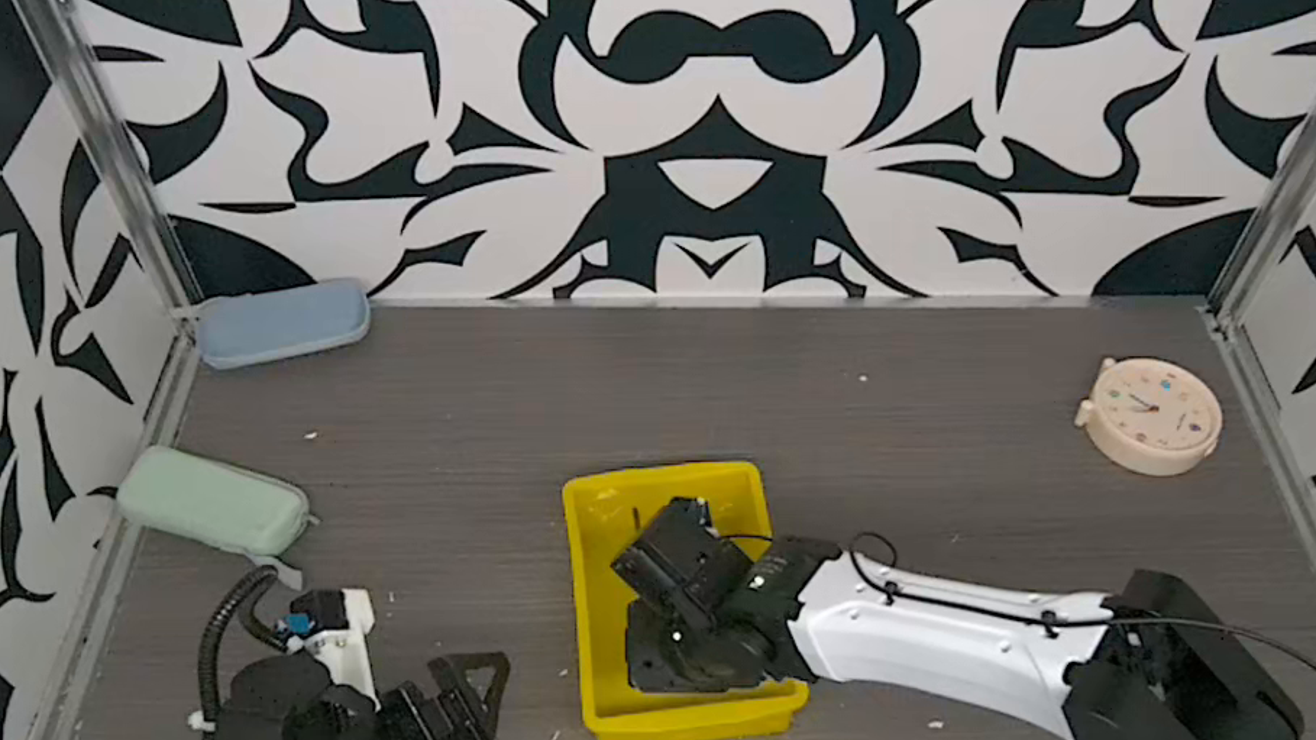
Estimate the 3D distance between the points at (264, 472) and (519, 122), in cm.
42.7
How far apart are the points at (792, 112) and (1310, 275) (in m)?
0.569
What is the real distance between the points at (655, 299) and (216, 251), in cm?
49.5
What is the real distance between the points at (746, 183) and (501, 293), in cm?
31.8
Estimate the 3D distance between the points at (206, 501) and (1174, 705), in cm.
85.3
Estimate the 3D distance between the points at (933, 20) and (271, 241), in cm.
73.2
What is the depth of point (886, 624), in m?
0.597
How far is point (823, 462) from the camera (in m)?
1.099
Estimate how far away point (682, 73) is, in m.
1.066
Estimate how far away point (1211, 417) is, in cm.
109.6
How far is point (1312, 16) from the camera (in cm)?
102.0
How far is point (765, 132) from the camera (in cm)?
111.6
